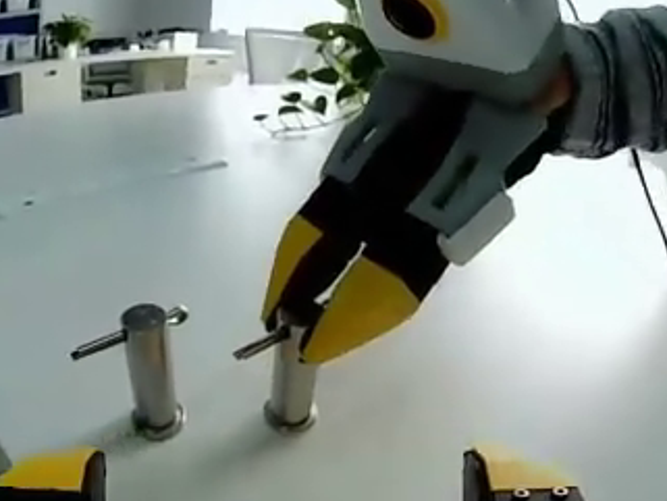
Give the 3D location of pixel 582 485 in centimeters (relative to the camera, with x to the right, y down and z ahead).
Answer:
(13.9, 12.2, 18.4)

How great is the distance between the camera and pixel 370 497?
0.172 m

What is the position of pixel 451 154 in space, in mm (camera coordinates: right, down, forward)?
(47, -37, 166)

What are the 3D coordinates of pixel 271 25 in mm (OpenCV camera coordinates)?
(-478, -1921, 3387)

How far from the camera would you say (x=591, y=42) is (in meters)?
0.156

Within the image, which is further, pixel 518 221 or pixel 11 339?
pixel 518 221

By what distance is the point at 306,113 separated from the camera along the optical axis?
34.83 inches

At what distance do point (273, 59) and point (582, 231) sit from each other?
4.677 ft

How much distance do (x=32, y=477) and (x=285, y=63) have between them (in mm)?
1794

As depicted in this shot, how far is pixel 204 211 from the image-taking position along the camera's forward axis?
16.06 inches

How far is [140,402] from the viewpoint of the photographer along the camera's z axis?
172 mm

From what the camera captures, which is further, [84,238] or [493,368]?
[84,238]

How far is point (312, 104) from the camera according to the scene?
68.5 centimetres

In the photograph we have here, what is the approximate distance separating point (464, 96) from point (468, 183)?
0.042 metres

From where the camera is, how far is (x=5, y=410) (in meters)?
0.166

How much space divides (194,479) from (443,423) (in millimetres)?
130

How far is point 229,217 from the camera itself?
40.5 centimetres

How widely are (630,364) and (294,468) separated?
0.275 meters

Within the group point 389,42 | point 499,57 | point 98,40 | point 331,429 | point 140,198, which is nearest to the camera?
point 499,57

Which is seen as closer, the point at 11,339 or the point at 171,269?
the point at 11,339

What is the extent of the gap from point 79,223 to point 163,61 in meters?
3.218

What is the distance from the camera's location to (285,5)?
3.219 metres

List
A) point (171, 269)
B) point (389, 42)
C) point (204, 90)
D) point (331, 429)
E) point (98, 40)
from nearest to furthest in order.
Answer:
point (389, 42), point (331, 429), point (171, 269), point (204, 90), point (98, 40)
